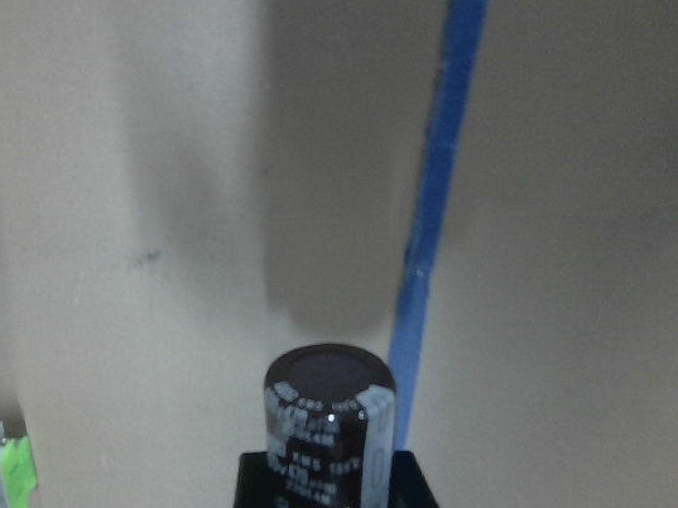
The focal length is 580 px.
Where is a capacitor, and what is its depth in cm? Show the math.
Location: (331, 399)
Edges: (268, 461), (390, 461)
Apparent size = 390 - 268 = 122 px
Physical size: about 2.8 cm
Distance from the camera = focal length * physical size / apparent size = 580 * 2.8 / 122 = 13.3 cm
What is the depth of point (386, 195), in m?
0.17
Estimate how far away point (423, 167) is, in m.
0.16
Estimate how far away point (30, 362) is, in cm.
20.5
